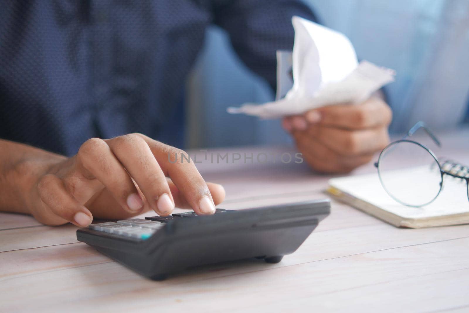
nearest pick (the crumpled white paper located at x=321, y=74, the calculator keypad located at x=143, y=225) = the calculator keypad
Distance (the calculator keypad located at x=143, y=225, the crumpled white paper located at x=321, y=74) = 28.3 centimeters
